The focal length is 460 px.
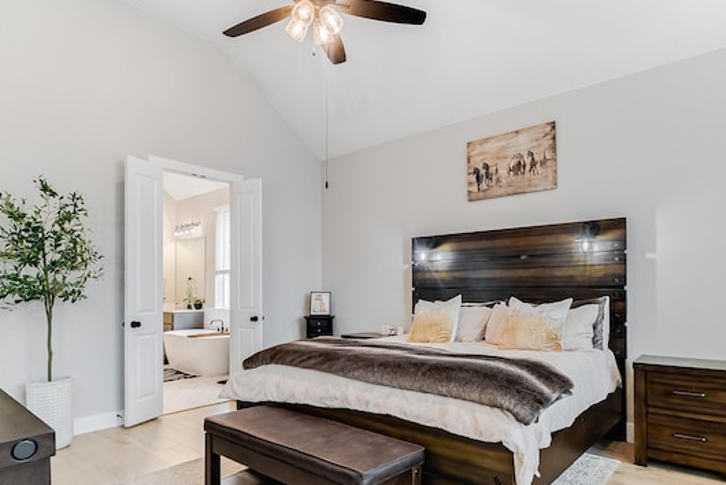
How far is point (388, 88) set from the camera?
15.8 ft

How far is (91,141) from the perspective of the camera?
164 inches

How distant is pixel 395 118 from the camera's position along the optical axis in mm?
5136

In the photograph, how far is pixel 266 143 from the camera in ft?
18.3

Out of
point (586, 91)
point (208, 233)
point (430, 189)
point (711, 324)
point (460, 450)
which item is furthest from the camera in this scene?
point (208, 233)

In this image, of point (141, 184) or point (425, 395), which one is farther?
point (141, 184)

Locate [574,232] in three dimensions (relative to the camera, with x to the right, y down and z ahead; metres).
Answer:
(1.78, -0.08, 3.78)

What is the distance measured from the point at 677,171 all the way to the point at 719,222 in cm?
48

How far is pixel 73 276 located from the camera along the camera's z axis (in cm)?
398

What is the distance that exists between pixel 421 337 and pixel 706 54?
3028 mm

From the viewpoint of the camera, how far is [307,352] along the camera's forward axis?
3.03 metres

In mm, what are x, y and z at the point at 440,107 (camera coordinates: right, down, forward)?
(802, -1379, 4739)

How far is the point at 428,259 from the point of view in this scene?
483 cm

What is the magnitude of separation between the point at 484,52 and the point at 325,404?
3196 millimetres

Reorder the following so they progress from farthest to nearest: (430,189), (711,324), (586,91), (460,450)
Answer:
1. (430,189)
2. (586,91)
3. (711,324)
4. (460,450)

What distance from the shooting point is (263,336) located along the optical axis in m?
5.20

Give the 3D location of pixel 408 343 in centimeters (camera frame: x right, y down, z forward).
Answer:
(37, 80, 358)

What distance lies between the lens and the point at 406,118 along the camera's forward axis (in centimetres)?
506

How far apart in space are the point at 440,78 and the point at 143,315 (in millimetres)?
3536

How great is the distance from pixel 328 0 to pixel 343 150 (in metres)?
3.09

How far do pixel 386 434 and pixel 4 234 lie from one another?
10.8ft

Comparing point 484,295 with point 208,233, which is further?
point 208,233

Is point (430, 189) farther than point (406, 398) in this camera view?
Yes
